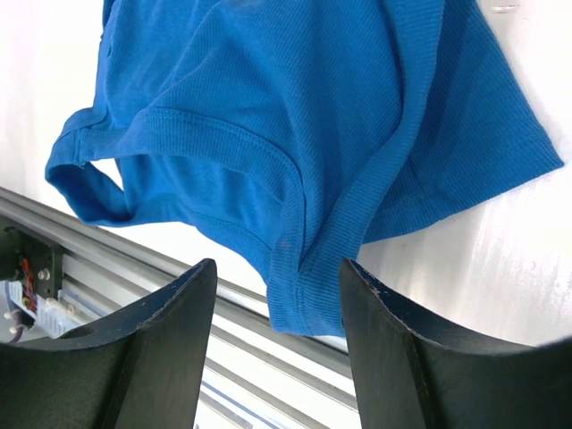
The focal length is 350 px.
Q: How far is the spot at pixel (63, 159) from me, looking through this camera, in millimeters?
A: 238
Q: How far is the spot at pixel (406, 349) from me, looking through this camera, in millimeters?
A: 71
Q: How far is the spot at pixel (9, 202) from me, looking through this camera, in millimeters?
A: 459
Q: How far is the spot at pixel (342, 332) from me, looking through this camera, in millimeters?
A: 181
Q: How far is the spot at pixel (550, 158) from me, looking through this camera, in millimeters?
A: 139
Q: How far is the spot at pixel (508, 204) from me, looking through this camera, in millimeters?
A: 158
